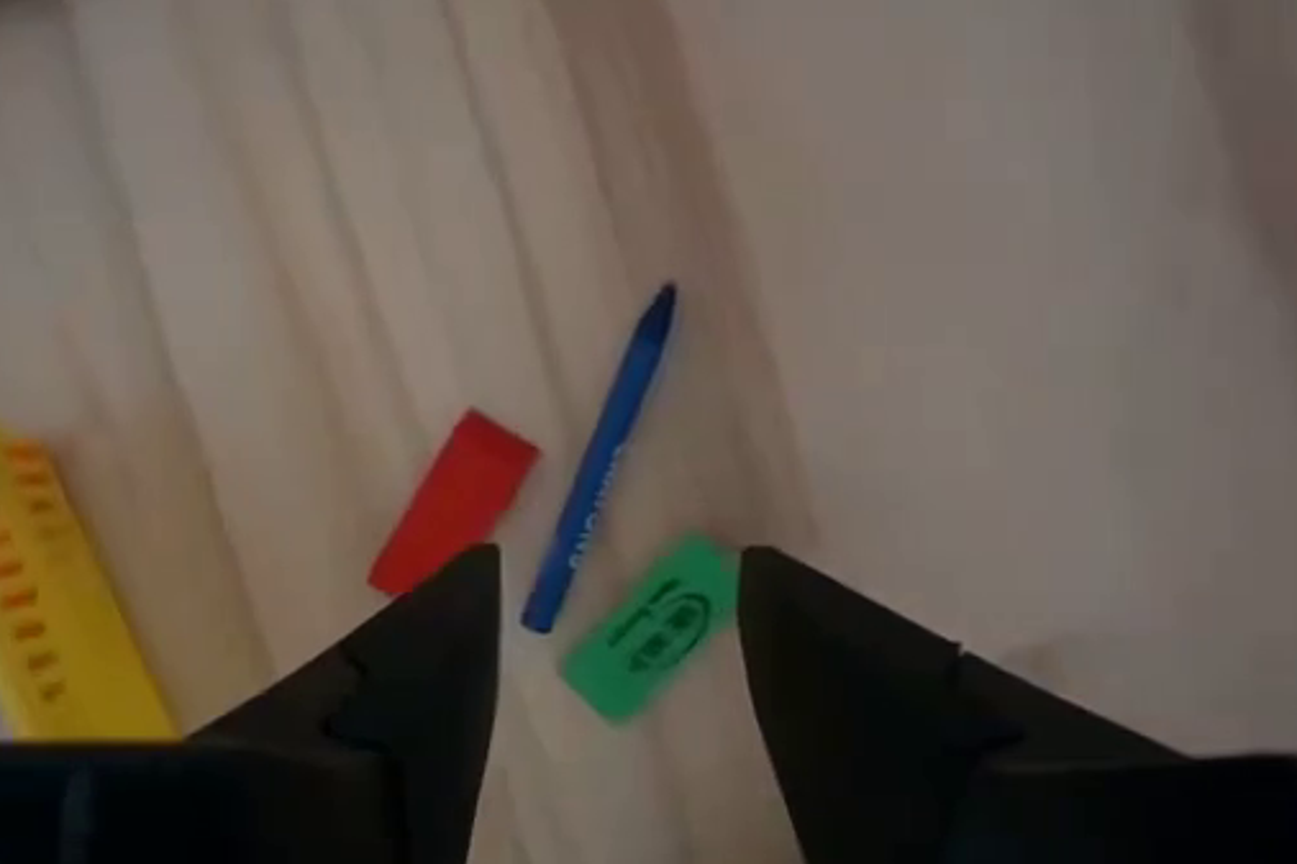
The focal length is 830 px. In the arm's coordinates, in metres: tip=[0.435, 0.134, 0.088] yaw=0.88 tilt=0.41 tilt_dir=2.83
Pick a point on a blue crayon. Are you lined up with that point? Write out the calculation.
Blue crayon: at (598, 460)
Spot straight below the gripper: (665, 536)
Offset right in the picture ≈ -0.016 m
Offset up in the picture ≈ 0.019 m
Picture right, in the arm's axes = (cos(yaw), sin(yaw)) = (cos(0.88), sin(0.88)) = (0.637, 0.771)
Picture up, in the arm's axes = (-sin(yaw), cos(yaw)) = (-0.771, 0.637)
Move = offset right * picture right + offset up * picture up = -0.016 * (0.637, 0.771) + 0.019 * (-0.771, 0.637) = (-0.025, 0.000) m
New position = tip + move = (0.435, 0.134) + (-0.025, 0.000) = (0.410, 0.134) m
Distance to move = sqrt((-0.025)^2 + 0.000^2) = 0.025 m
Lined up (within 0.02 m)? 0.025 >= 0.02, so no
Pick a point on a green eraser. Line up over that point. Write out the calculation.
Green eraser: at (649, 629)
Spot straight below the gripper: (665, 536)
Offset right in the picture ≈ -0.004 m
Offset up in the picture ≈ -0.022 m
Picture right, in the arm's axes = (cos(yaw), sin(yaw)) = (cos(0.88), sin(0.88)) = (0.637, 0.771)
Picture up, in the arm's axes = (-sin(yaw), cos(yaw)) = (-0.771, 0.637)
Move = offset right * picture right + offset up * picture up = -0.004 * (0.637, 0.771) + (-0.022) * (-0.771, 0.637) = (0.014, -0.017) m
New position = tip + move = (0.435, 0.134) + (0.014, -0.017) = (0.449, 0.117) m
Distance to move = sqrt(0.014^2 + (-0.017)^2) = 0.022 m
Already lined up (within 0.02 m)? 0.022 >= 0.02, so no
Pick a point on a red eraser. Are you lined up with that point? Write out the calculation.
Red eraser: at (454, 501)
Spot straight below the gripper: (665, 536)
Offset right in the picture ≈ -0.050 m
Offset up in the picture ≈ 0.009 m
Picture right, in the arm's axes = (cos(yaw), sin(yaw)) = (cos(0.88), sin(0.88)) = (0.637, 0.771)
Picture up, in the arm's axes = (-sin(yaw), cos(yaw)) = (-0.771, 0.637)
Move = offset right * picture right + offset up * picture up = -0.050 * (0.637, 0.771) + 0.009 * (-0.771, 0.637) = (-0.039, -0.033) m
New position = tip + move = (0.435, 0.134) + (-0.039, -0.033) = (0.396, 0.101) m
Distance to move = sqrt((-0.039)^2 + (-0.033)^2) = 0.051 m
Lined up (within 0.02 m)? 0.051 >= 0.02, so no
